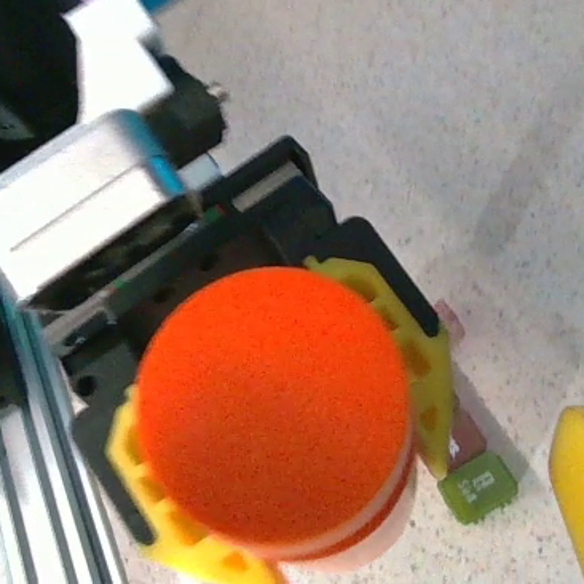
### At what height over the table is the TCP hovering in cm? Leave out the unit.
35.1

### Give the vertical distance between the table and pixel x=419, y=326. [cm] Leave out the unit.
27.9

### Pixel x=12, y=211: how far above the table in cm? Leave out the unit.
35.8

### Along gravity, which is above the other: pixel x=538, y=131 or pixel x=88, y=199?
pixel x=88, y=199

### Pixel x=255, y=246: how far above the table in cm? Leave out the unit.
28.5

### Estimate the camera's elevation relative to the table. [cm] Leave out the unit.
44.5

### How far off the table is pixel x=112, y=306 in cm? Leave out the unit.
29.8

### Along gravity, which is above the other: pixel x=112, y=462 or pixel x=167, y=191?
pixel x=167, y=191

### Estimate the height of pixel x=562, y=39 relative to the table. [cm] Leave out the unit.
0.0

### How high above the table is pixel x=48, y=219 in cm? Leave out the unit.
35.5

